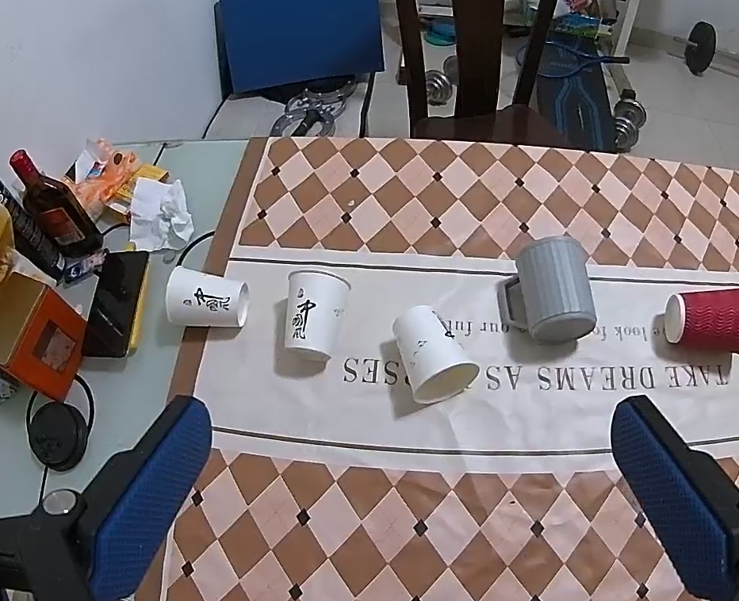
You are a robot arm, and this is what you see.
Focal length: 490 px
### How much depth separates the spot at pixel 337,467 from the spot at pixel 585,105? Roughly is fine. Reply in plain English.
Approximately 109 cm.

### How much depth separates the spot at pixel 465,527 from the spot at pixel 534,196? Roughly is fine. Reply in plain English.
Approximately 20 cm.

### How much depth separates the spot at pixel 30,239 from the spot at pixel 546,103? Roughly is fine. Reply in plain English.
Approximately 105 cm.

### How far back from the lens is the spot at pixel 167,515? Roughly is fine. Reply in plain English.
That's 10 cm.

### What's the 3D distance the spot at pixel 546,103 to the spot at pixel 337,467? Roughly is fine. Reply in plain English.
Close to 158 cm.

